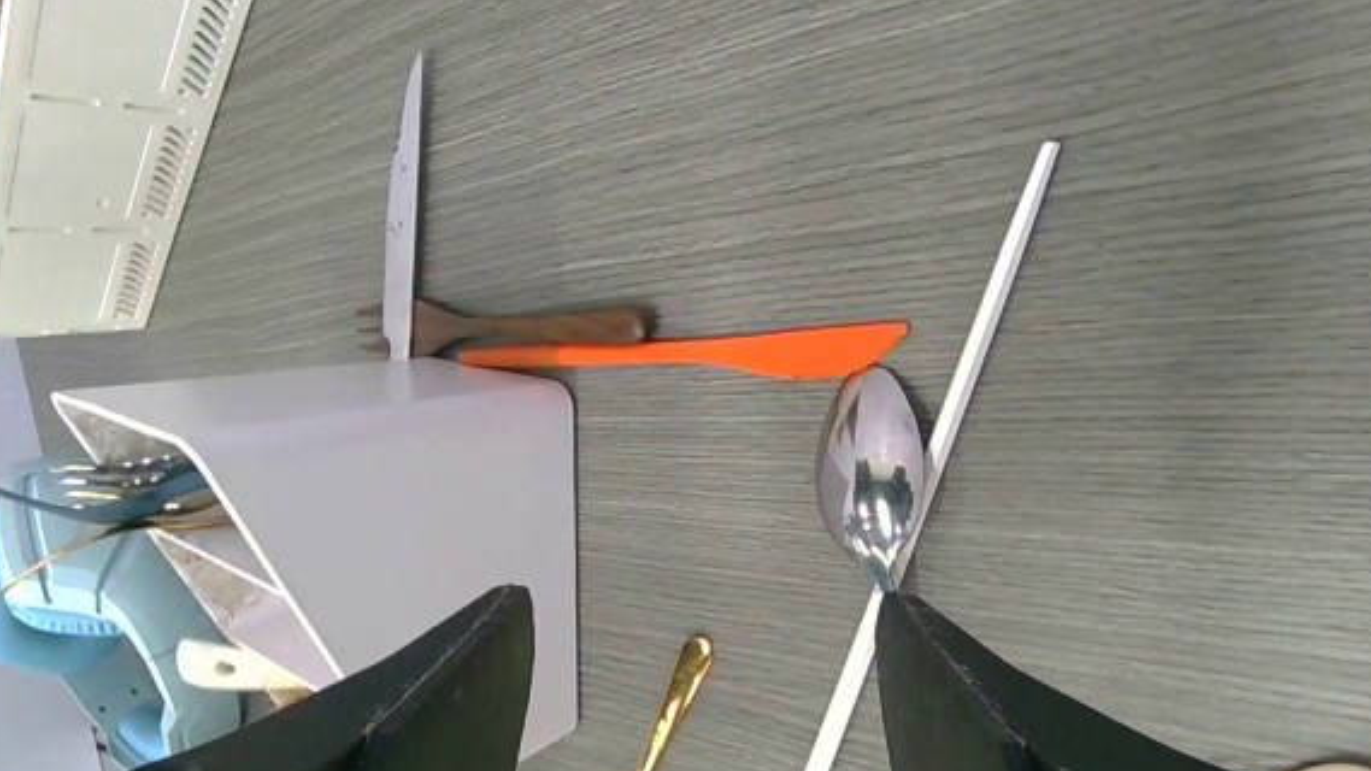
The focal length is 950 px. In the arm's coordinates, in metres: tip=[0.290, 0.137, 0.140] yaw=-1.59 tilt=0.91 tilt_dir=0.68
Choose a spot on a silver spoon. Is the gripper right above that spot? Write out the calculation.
Silver spoon: at (871, 466)
Where the gripper would land: (1011, 478)
Offset right in the image ≈ -0.035 m
Offset up in the image ≈ -0.001 m
Image right, in the arm's axes = (cos(yaw), sin(yaw)) = (cos(-1.59), sin(-1.59)) = (-0.019, -1.000)
Image up, in the arm's axes = (-sin(yaw), cos(yaw)) = (1.000, -0.019)
Move = offset right * image right + offset up * image up = -0.035 * (-0.019, -1.000) + (-0.001) * (1.000, -0.019) = (0.000, 0.035) m
New position = tip + move = (0.290, 0.137) + (0.000, 0.035) = (0.290, 0.172) m
Distance to move = sqrt(0.000^2 + 0.035^2) = 0.035 m
Lined up (within 0.02 m)? 0.035 >= 0.02, so no
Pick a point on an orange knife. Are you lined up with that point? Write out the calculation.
Orange knife: at (822, 352)
Where the gripper would land: (1011, 478)
Offset right in the image ≈ -0.057 m
Offset up in the image ≈ 0.029 m
Image right, in the arm's axes = (cos(yaw), sin(yaw)) = (cos(-1.59), sin(-1.59)) = (-0.019, -1.000)
Image up, in the arm's axes = (-sin(yaw), cos(yaw)) = (1.000, -0.019)
Move = offset right * image right + offset up * image up = -0.057 * (-0.019, -1.000) + 0.029 * (1.000, -0.019) = (0.030, 0.056) m
New position = tip + move = (0.290, 0.137) + (0.030, 0.056) = (0.320, 0.193) m
Distance to move = sqrt(0.030^2 + 0.056^2) = 0.064 m
Lined up (within 0.02 m)? 0.064 >= 0.02, so no
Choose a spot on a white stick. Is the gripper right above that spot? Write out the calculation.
White stick: at (849, 685)
Where the gripper would land: (1011, 478)
Offset right in the image ≈ -0.045 m
Offset up in the image ≈ -0.071 m
Image right, in the arm's axes = (cos(yaw), sin(yaw)) = (cos(-1.59), sin(-1.59)) = (-0.019, -1.000)
Image up, in the arm's axes = (-sin(yaw), cos(yaw)) = (1.000, -0.019)
Move = offset right * image right + offset up * image up = -0.045 * (-0.019, -1.000) + (-0.071) * (1.000, -0.019) = (-0.070, 0.046) m
New position = tip + move = (0.290, 0.137) + (-0.070, 0.046) = (0.220, 0.183) m
Distance to move = sqrt((-0.070)^2 + 0.046^2) = 0.084 m
Lined up (within 0.02 m)? 0.084 >= 0.02, so no
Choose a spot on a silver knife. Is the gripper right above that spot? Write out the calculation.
Silver knife: at (410, 136)
Where the gripper would land: (1011, 478)
Offset right in the image ≈ -0.240 m
Offset up in the image ≈ 0.101 m
Image right, in the arm's axes = (cos(yaw), sin(yaw)) = (cos(-1.59), sin(-1.59)) = (-0.019, -1.000)
Image up, in the arm's axes = (-sin(yaw), cos(yaw)) = (1.000, -0.019)
Move = offset right * image right + offset up * image up = -0.240 * (-0.019, -1.000) + 0.101 * (1.000, -0.019) = (0.106, 0.238) m
New position = tip + move = (0.290, 0.137) + (0.106, 0.238) = (0.396, 0.375) m
Distance to move = sqrt(0.106^2 + 0.238^2) = 0.261 m
Lined up (within 0.02 m)? 0.261 >= 0.02, so no
